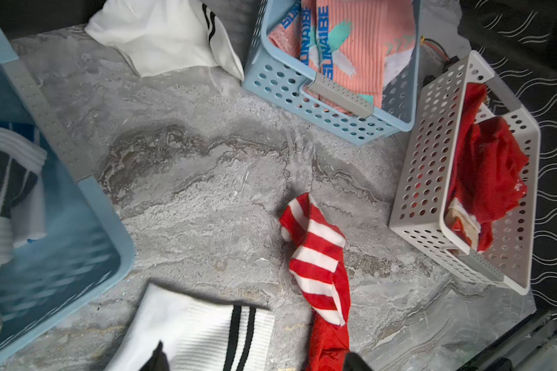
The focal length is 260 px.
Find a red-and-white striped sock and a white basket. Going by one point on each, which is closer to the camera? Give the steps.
Red-and-white striped sock: at (316, 265), depth ≈ 29.4 cm
White basket: at (449, 254), depth ≈ 37.1 cm
Compare the depths: 29.4 < 37.1
Closer: red-and-white striped sock
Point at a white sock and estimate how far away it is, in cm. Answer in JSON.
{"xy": [214, 337], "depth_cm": 26.4}
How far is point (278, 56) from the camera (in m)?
0.249
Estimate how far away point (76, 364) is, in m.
0.227
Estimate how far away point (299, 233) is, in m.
0.315
